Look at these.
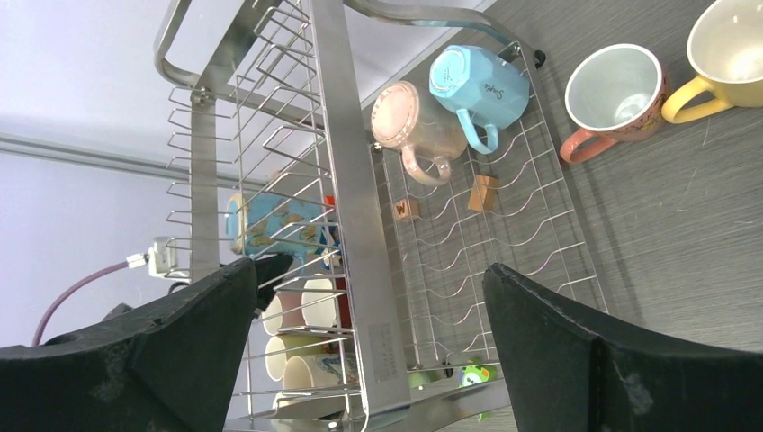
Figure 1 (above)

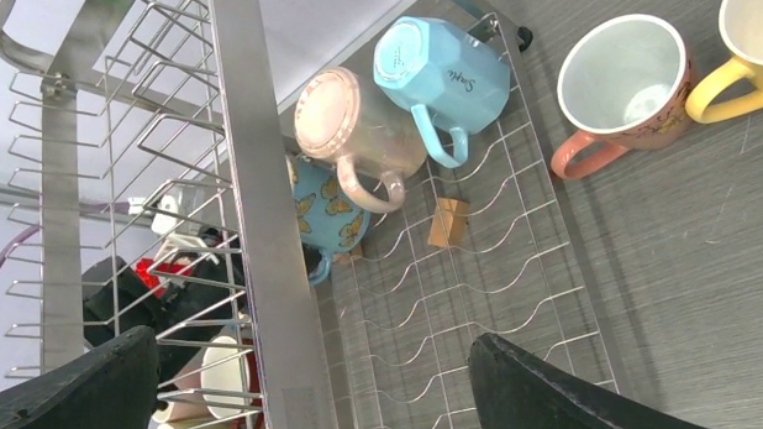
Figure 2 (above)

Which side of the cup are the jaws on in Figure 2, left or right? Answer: left
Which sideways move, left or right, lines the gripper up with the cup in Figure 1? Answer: right
